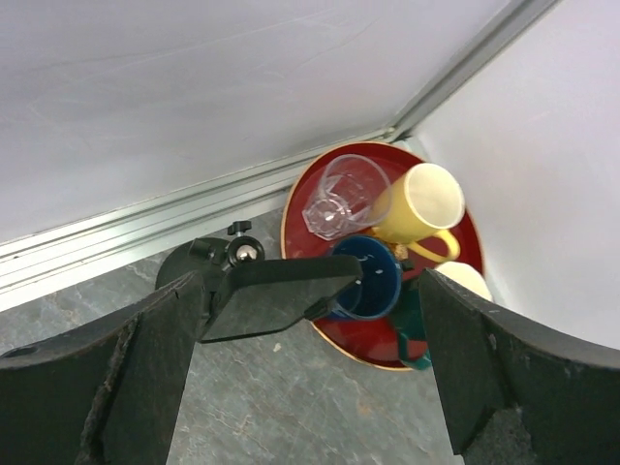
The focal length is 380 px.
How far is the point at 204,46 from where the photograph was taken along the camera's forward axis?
261 millimetres

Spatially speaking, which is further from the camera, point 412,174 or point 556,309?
point 556,309

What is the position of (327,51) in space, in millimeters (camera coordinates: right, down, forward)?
(11, -162, 337)

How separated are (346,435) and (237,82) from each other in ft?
1.258

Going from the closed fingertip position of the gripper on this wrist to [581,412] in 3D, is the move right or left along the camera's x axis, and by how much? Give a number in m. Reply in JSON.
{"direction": "right", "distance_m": 0.044}

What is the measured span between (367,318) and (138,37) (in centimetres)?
29.9

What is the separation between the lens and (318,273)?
7.81 inches

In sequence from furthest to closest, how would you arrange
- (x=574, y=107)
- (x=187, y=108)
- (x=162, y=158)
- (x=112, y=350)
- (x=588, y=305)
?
(x=588, y=305)
(x=574, y=107)
(x=162, y=158)
(x=187, y=108)
(x=112, y=350)

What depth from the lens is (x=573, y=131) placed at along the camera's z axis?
1.418ft

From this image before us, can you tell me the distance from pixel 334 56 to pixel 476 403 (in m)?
0.327

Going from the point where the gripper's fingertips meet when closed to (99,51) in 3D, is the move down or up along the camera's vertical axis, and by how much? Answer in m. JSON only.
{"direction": "up", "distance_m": 0.127}

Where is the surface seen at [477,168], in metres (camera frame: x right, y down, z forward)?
(0.235, -0.096, 0.550)

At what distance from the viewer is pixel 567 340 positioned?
0.272 ft

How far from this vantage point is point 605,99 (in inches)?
15.64

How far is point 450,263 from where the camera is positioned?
1.322ft

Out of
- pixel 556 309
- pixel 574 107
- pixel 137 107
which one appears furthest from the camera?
pixel 556 309

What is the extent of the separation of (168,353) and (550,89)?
0.496 m

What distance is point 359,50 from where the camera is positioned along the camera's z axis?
0.361 meters

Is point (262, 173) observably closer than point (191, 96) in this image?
No

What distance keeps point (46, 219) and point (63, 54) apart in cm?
23.5

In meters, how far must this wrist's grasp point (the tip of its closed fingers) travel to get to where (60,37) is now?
0.193

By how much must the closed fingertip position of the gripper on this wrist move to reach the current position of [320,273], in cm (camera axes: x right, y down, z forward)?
(0.4, 0.2, 5.0)

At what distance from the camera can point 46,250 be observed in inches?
15.44

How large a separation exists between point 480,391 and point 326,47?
312 millimetres

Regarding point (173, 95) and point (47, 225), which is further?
point (47, 225)

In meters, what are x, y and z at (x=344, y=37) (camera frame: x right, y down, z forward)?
(0.025, -0.170, 0.327)

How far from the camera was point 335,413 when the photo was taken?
428mm
